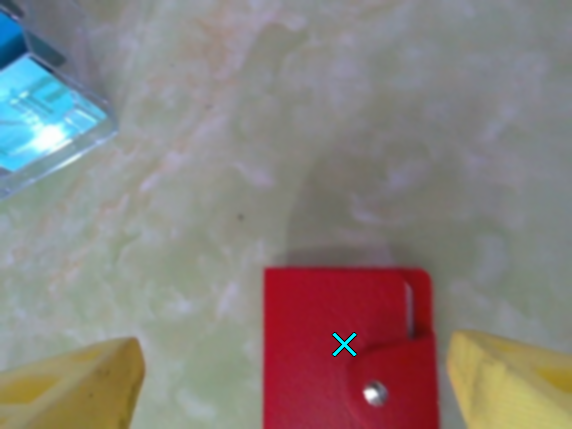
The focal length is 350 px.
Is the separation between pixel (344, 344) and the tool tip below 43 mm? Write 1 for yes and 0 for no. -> 0
